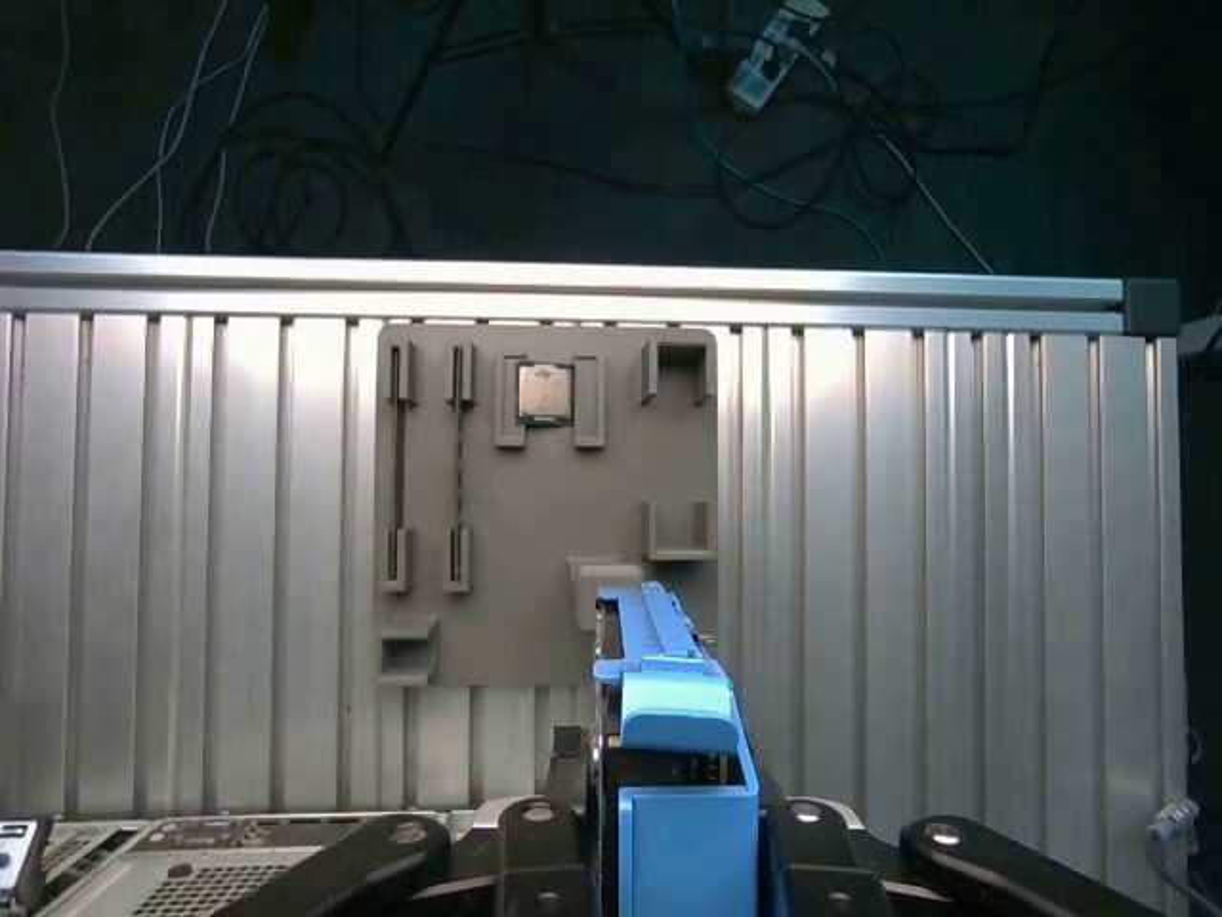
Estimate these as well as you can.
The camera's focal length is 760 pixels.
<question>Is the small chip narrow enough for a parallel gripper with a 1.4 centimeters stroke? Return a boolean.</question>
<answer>false</answer>
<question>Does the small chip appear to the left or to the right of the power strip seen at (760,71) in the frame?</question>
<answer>left</answer>
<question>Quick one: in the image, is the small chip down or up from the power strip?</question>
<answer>down</answer>
